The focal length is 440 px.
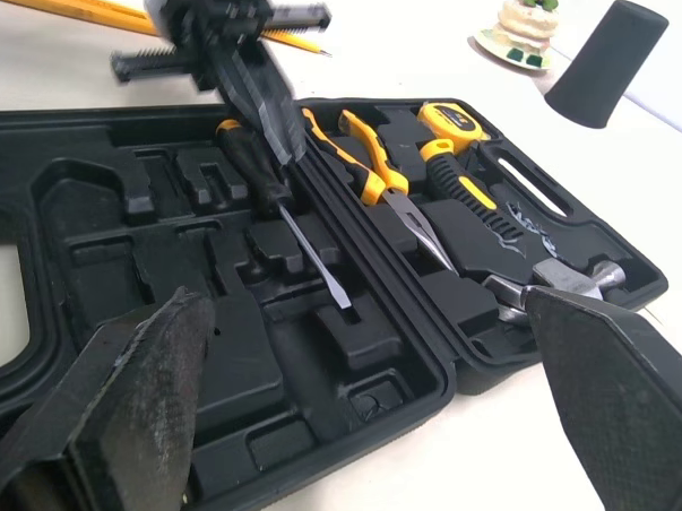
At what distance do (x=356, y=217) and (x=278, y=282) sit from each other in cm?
6.1

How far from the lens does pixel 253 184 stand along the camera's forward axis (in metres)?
0.254

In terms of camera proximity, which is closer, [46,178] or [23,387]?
[23,387]

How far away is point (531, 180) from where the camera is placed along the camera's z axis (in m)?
0.340

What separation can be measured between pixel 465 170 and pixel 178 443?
276mm

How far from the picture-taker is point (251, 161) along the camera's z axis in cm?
26.2

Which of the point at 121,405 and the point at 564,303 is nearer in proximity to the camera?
the point at 121,405

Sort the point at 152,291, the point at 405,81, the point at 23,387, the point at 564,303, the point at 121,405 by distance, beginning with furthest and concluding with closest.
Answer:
the point at 405,81
the point at 152,291
the point at 23,387
the point at 564,303
the point at 121,405

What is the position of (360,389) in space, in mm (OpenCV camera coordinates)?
(8, 57, 190)

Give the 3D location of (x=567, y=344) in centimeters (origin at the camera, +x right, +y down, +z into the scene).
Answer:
(4.3, 1.7, 8.4)

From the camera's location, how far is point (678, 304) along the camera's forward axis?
0.312 m

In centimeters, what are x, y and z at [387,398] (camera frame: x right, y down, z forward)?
(2.0, 6.2, 19.2)

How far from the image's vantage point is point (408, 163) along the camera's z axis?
0.998 ft

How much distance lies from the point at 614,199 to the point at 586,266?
16.7cm

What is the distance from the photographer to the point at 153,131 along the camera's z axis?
0.267 m

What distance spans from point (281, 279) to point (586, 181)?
0.335 m

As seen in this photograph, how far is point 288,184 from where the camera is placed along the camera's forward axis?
26.2 centimetres

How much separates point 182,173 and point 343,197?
0.298 feet

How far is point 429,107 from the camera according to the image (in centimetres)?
35.6

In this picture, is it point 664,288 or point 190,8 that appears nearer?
point 190,8

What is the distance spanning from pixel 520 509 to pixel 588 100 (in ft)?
1.569

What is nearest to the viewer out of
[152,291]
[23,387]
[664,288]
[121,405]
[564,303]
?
[121,405]

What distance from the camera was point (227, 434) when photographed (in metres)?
0.166
